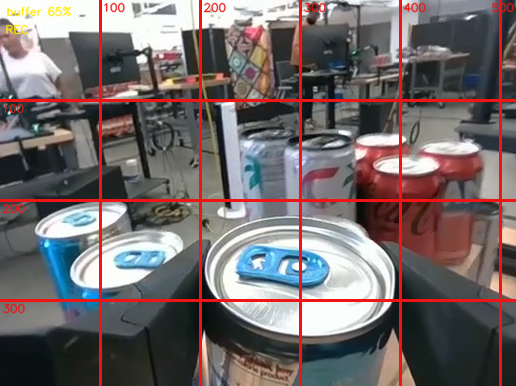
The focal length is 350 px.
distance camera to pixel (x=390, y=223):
11.9 inches
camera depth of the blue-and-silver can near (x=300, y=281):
3.4 inches
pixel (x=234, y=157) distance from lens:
107.4 inches
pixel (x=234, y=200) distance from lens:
111.8 inches
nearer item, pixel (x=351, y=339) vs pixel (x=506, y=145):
pixel (x=351, y=339)
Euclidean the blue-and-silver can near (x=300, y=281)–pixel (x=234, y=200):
108.7 inches
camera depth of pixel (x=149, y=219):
115.5 inches
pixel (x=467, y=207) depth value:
13.4 inches
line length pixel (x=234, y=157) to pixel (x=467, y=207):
95.9 inches
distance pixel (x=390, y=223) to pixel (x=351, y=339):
9.7 inches
